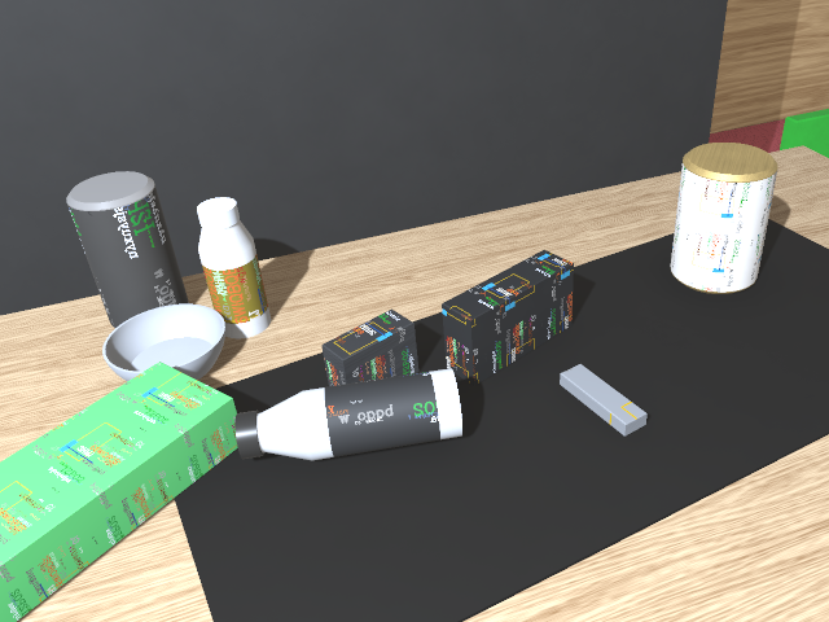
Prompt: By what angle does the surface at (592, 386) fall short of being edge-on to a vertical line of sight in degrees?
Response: 89°

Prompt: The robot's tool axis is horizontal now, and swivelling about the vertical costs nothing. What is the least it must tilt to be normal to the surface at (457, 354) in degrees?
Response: 0°

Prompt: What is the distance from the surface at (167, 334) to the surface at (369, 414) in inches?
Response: 9.4 inches

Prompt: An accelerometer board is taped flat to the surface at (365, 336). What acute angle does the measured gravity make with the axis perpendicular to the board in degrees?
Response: 0°

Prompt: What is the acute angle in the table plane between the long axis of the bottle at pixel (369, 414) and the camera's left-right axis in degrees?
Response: 8°

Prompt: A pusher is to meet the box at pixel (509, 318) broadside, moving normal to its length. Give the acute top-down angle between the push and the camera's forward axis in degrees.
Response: 39°

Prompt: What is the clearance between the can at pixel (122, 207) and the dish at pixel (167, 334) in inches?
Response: 0.3 inches

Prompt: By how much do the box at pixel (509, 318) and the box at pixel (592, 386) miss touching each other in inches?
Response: 1.7 inches

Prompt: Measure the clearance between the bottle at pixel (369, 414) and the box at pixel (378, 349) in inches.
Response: 0.4 inches

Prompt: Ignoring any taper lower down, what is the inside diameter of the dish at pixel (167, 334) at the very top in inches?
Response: 3.4 inches

